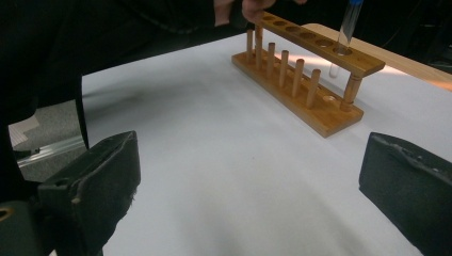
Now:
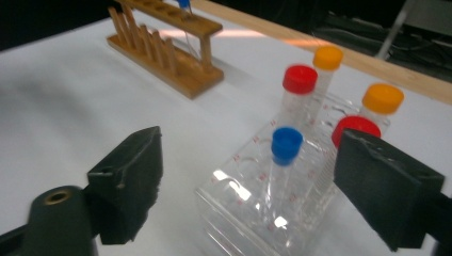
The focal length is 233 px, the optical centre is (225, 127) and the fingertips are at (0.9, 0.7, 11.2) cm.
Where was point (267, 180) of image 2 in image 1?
out of view
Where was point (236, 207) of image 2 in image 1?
out of view
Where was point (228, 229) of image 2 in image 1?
out of view
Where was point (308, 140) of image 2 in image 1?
out of view
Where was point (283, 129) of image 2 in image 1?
out of view
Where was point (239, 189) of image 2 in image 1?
out of view
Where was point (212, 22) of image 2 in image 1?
[375, 59]
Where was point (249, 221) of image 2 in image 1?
out of view
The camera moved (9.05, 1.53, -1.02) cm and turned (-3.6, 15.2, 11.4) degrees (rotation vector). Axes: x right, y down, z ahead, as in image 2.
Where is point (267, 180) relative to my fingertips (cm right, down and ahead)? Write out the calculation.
Same point in image 1: out of view, so can't triangulate
Estimated depth ≈ 16.2 cm
Right of the camera = (x - centre x) × depth / focal length = (267 - 225) × 16.2 / 233 = 2.9 cm
Down from the camera = (y - centre y) × depth / focal length = (180 - 127) × 16.2 / 233 = 3.7 cm
Offset = (right, down, depth) - fingertips = (2.9, 3.7, 16.2) - (0.9, 0.7, 11.2) = (2.0, 3.0, 5.0) cm
Between the fingers? no
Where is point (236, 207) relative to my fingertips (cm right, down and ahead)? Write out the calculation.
Same point in image 1: out of view, so can't triangulate
Estimated depth ≈ 14.7 cm
Right of the camera = (x - centre x) × depth / focal length = (236 - 225) × 14.7 / 233 = 0.7 cm
Down from the camera = (y - centre y) × depth / focal length = (207 - 127) × 14.7 / 233 = 5.0 cm
Offset = (right, down, depth) - fingertips = (0.7, 5.0, 14.7) - (0.9, 0.7, 11.2) = (-0.2, 4.3, 3.5) cm
Between the fingers? no
